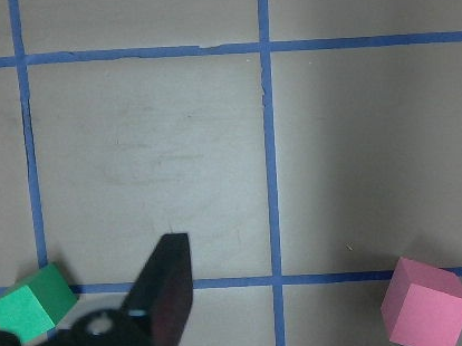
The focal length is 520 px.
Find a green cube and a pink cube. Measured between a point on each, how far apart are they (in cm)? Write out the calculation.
Green cube: pixel (34, 306), depth: about 49.3 cm
Pink cube: pixel (427, 304), depth: about 47.0 cm
Difference across the image: about 36.7 cm
Depth difference = 49.3 - 47.0 = 2.3 cm
Distance = sqrt(difference across the image^2 + depth difference^2) = sqrt(36.7^2 + 2.3^2) = 36.8 cm
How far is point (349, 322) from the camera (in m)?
0.536
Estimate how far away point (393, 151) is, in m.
0.514
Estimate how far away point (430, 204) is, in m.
0.521
